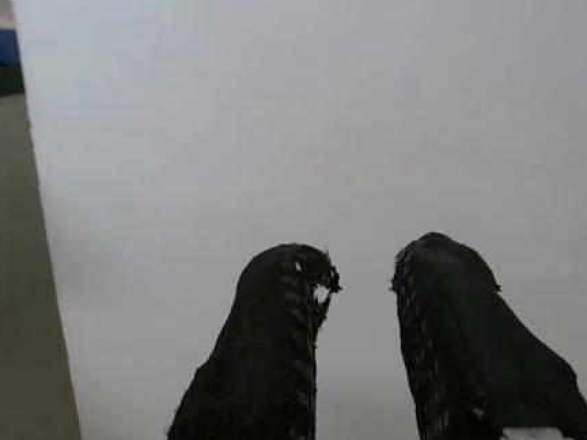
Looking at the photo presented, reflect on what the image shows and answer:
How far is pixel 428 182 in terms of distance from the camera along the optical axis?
1.664 feet

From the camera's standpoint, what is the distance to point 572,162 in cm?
47.9

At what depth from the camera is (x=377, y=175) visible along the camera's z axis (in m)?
0.514

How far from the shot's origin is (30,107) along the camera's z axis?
554mm

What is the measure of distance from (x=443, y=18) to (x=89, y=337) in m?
0.511

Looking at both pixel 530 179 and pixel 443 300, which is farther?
pixel 530 179

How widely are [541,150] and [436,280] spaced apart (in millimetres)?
451

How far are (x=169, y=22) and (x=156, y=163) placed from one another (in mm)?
132

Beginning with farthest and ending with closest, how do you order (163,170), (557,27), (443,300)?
(163,170), (557,27), (443,300)

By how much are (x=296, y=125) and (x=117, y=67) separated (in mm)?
176

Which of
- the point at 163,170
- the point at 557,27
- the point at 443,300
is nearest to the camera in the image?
the point at 443,300

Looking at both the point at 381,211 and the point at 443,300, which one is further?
the point at 381,211

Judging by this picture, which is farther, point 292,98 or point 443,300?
point 292,98

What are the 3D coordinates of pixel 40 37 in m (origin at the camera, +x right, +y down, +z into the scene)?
(-0.235, -0.170, 0.527)

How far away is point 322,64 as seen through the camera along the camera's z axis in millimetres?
489

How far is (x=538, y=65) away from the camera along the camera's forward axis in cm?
45.8

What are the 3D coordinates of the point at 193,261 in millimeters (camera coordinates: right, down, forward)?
(-104, 44, 582)

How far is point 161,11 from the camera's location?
49.8cm

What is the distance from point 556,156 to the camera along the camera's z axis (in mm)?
480

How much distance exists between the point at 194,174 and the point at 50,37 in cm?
18.1

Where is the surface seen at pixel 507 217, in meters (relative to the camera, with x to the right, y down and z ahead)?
(0.198, -0.002, 0.505)

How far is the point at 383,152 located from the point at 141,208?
25.2cm

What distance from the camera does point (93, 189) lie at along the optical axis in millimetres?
575
